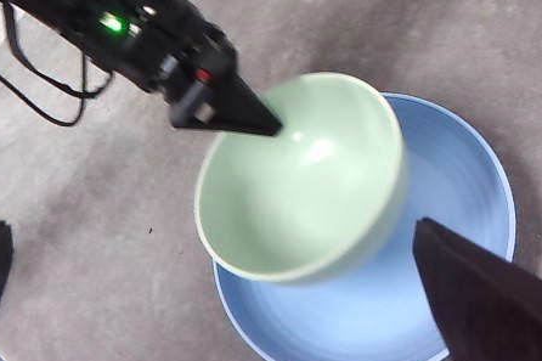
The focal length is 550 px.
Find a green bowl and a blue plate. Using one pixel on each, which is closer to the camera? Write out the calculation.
Green bowl: pixel (295, 204), depth ~ 37.4 cm
Blue plate: pixel (361, 328), depth ~ 33.6 cm
Depths: 33.6 < 37.4
Closer to the camera: blue plate
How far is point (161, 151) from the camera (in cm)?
52.4
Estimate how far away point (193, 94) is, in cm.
33.2
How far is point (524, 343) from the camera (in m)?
0.085
